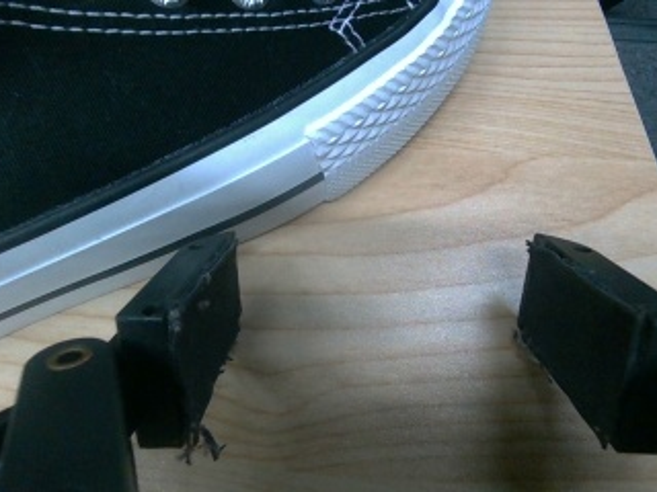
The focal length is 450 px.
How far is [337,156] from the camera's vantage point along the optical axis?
4.35 inches

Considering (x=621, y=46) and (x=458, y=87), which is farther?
(x=621, y=46)

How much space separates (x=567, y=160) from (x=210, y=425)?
0.12 metres

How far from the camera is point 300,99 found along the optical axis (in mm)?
101

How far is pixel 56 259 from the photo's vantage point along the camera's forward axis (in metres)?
0.09

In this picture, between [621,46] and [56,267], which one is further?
[621,46]

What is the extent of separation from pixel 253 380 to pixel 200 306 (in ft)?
0.11

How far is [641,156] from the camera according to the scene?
128 mm

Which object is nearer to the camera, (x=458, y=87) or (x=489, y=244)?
(x=489, y=244)

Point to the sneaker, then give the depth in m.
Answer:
(109,154), 0.088 m

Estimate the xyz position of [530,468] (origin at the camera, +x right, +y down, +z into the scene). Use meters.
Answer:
(0.042, 0.046, 0.091)

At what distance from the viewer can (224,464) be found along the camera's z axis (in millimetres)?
92

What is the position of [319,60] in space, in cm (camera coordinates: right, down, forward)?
(-0.2, -4.3, 10.4)

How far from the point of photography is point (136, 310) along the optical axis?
6.5 cm

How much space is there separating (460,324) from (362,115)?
56 millimetres

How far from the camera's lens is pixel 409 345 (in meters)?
0.10

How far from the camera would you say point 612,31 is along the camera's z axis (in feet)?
3.31

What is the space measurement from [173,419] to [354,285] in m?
0.05
